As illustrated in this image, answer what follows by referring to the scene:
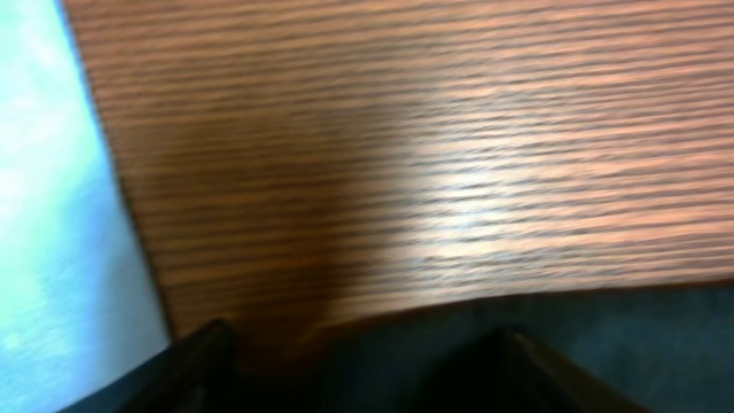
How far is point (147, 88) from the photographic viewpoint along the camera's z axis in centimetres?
9.9

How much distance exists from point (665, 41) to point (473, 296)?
3.30 inches

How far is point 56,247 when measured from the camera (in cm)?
9.7

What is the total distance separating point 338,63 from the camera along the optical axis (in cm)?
9.8

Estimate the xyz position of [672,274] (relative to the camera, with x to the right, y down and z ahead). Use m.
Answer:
(0.081, 0.018, 0.098)

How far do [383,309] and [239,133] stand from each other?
60 mm

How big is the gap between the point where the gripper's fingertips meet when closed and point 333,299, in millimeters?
13

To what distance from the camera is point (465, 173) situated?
3.87 inches

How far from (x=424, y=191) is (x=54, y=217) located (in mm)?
98

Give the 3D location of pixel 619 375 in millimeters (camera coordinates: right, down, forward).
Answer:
(67, 45, 98)

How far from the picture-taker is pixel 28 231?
96 millimetres

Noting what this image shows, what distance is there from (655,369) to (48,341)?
0.161 m

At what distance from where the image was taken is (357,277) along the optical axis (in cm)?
10.0

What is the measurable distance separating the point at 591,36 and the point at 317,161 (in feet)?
0.260

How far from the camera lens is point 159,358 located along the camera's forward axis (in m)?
0.071

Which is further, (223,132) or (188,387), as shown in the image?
(223,132)

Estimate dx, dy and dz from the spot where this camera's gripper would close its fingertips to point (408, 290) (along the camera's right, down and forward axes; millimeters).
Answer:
(12, -12, 4)

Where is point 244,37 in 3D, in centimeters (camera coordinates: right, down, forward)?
(-3.3, -4.5, 9.8)

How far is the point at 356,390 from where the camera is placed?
9.9cm

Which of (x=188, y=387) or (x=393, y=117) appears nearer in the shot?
(x=188, y=387)

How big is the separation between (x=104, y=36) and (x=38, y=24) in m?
0.016

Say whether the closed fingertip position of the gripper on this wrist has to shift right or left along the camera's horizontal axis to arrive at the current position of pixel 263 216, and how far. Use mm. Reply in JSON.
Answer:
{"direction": "left", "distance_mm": 27}

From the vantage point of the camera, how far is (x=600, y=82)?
0.319 ft

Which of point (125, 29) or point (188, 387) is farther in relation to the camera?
point (125, 29)
